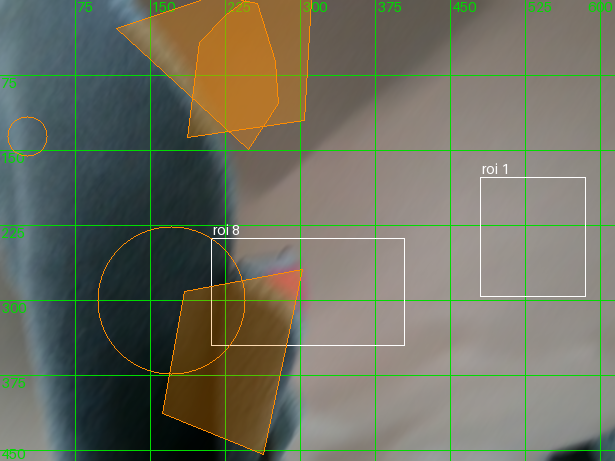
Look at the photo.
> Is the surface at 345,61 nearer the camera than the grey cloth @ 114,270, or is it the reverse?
The grey cloth @ 114,270, by the look of it.
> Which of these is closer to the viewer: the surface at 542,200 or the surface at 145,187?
The surface at 145,187 is the nearer one.
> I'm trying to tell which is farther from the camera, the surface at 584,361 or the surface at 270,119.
The surface at 584,361 is deeper.
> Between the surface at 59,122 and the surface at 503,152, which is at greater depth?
That's the surface at 503,152.
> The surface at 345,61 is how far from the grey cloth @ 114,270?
Somewhere around 7.6 inches.
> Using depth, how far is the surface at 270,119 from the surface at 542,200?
Estimated: 7.7 inches.
